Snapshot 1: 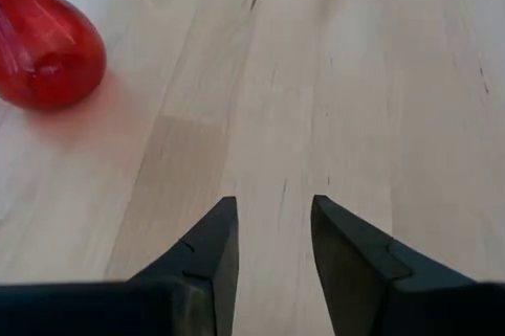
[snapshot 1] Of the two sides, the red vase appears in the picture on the left.
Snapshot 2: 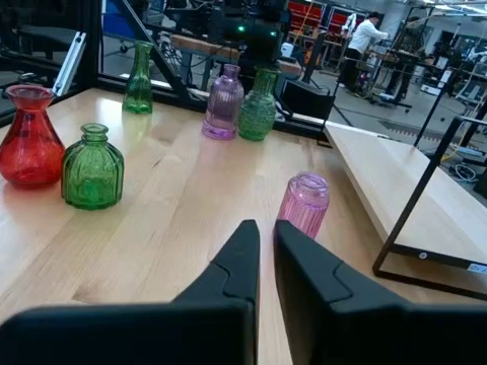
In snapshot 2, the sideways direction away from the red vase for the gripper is right.
